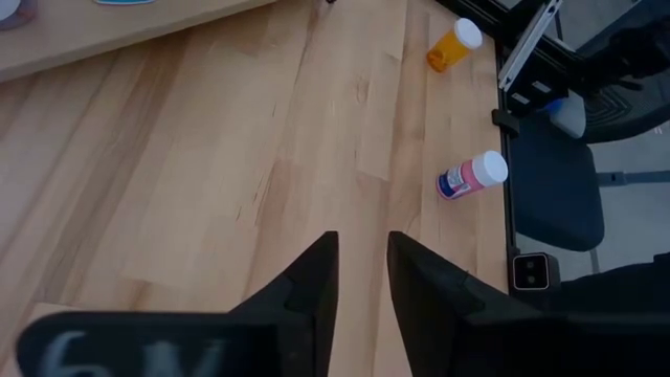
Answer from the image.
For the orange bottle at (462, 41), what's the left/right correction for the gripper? Right 15.5cm
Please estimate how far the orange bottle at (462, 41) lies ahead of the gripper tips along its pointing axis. Approximately 39.6cm
